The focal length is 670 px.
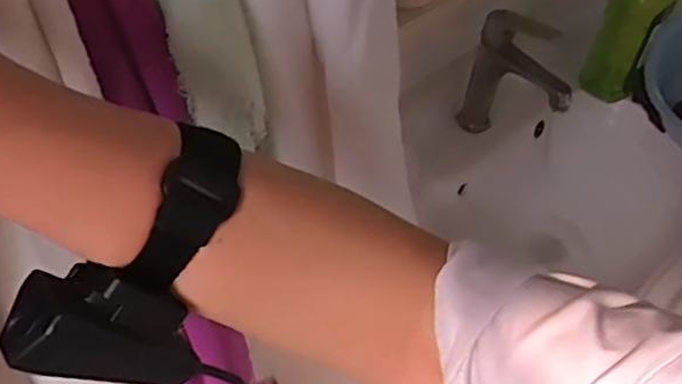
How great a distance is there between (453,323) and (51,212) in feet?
0.51

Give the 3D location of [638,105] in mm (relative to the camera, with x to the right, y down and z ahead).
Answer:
(509, -147, 1158)

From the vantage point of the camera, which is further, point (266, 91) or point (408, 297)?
point (266, 91)

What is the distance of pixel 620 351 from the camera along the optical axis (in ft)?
0.80

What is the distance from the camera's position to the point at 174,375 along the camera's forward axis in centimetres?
26.8

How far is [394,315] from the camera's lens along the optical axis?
0.918ft

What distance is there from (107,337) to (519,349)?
0.15 metres

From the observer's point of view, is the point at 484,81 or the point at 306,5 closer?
the point at 306,5

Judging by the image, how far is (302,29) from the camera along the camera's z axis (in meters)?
0.40

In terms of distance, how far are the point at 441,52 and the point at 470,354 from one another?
81.1 cm

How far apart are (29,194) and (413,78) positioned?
35.36 inches

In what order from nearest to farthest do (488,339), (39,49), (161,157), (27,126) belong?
1. (27,126)
2. (161,157)
3. (488,339)
4. (39,49)

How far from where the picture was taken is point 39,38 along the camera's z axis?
0.29 metres

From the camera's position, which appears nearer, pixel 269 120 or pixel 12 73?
pixel 12 73

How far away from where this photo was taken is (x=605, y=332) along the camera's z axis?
0.827ft

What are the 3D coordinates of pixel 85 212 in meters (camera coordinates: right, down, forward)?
(-0.086, 0.007, 0.227)

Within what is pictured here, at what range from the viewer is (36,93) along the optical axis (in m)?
0.22

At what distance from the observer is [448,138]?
3.665 ft

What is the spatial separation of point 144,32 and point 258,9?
6.4 centimetres

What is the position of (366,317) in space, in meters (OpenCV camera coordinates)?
(0.011, 0.053, 0.281)

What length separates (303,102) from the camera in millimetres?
422

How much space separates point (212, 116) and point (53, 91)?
14.0 cm

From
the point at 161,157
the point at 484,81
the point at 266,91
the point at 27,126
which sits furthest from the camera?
the point at 484,81
